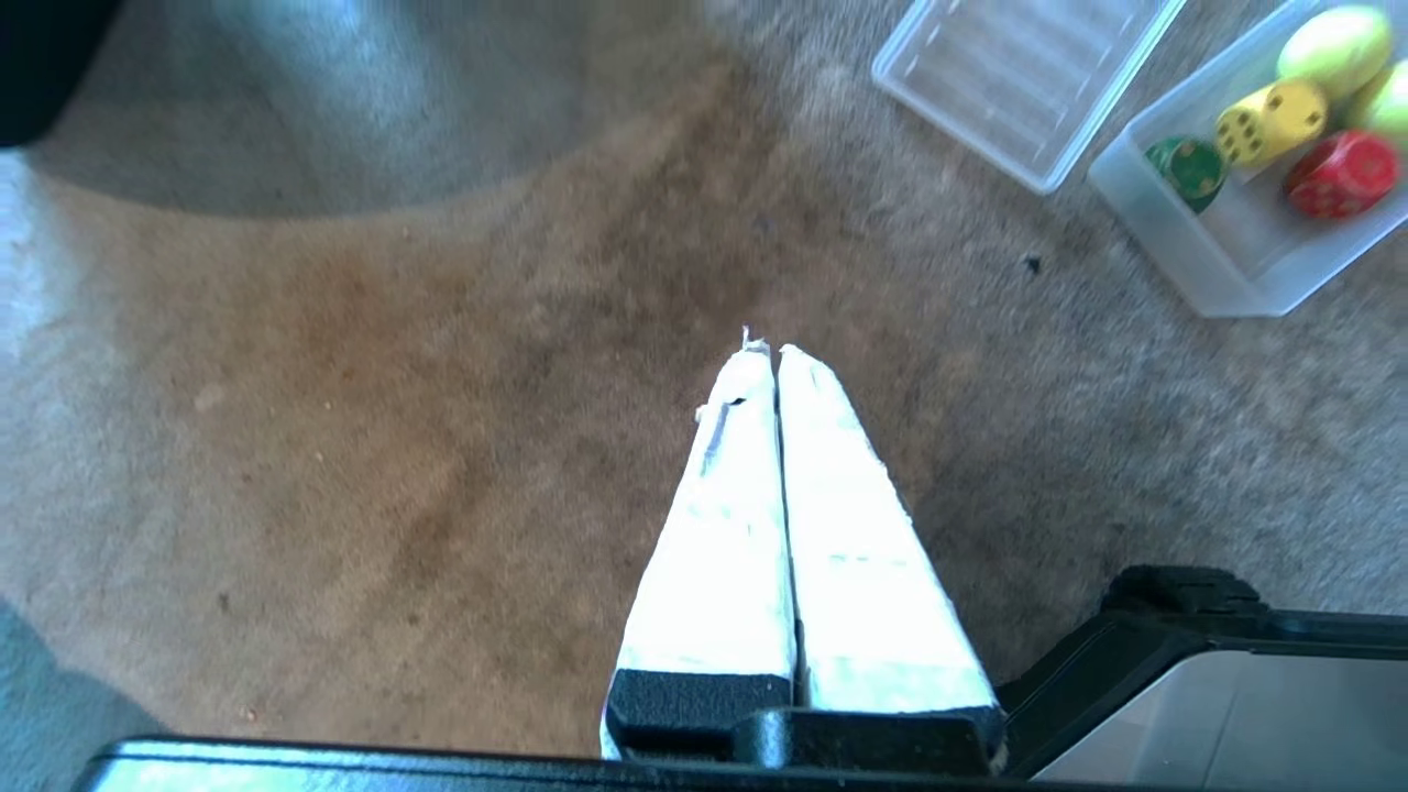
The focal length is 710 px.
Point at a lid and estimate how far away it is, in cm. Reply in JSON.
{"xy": [1014, 69], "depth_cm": 60.2}
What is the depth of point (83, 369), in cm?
61.1
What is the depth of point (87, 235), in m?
0.616
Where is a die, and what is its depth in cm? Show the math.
Position in the image: (1273, 119)
Edge pixels: (1256, 93), (1285, 151)
Size in pixels = sqrt((1285 - 1256)^2 + (151 - 93)^2) = 65 px
Actual size: about 5.1 cm
Distance = focal length * actual size / size in pixels = 710 * 5.1 / 65 = 55.7 cm
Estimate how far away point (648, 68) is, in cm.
61.2
